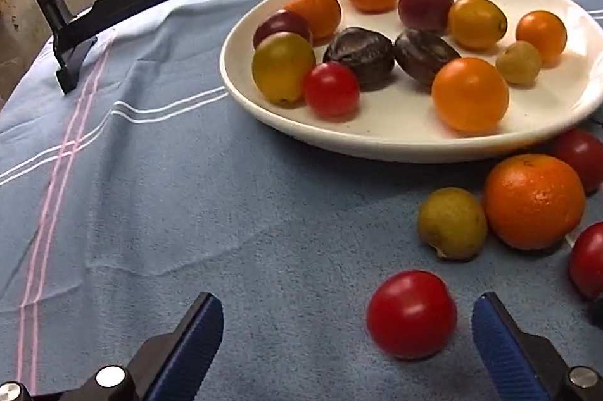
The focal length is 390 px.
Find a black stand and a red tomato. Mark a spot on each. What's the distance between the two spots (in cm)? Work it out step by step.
Black stand: at (72, 31), depth: about 35.5 cm
Red tomato: at (410, 314), depth: about 11.7 cm
Offset across the image: about 42.6 cm
Depth offset = 35.5 - 11.7 = 23.8 cm
Distance = sqrt(offset across the image^2 + depth offset^2) = sqrt(42.6^2 + 23.8^2) = 48.8 cm
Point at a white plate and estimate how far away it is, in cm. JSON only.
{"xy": [396, 126], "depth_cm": 20.1}
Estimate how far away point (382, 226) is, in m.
0.168
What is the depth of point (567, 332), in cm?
12.3
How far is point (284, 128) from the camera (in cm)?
16.9
